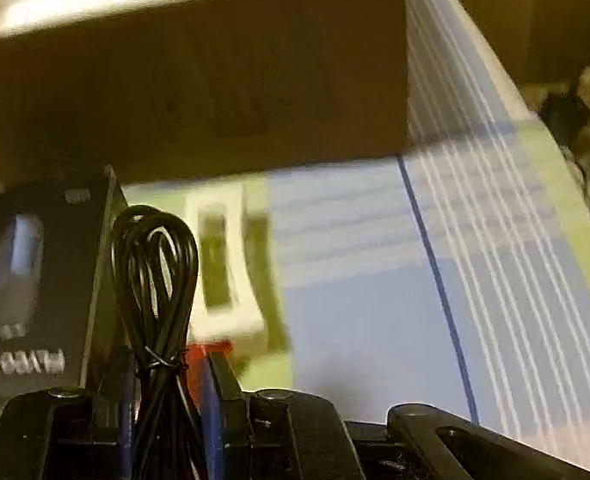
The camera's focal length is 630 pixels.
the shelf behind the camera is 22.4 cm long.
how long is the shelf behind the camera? the shelf is 22.4 cm long.
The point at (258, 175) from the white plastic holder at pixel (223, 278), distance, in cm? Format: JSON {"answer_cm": 8.8}
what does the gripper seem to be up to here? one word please grasping
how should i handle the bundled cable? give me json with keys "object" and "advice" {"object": "bundled cable", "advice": "grip it gently around the tied middle and avoid snagging the loops"}
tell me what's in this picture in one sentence a tied bundle of black cable is at the gripper, over a checked cloth with a black box, a white slotted piece and a big brown box on it.
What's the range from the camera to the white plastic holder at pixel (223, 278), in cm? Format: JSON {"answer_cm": 29.0}
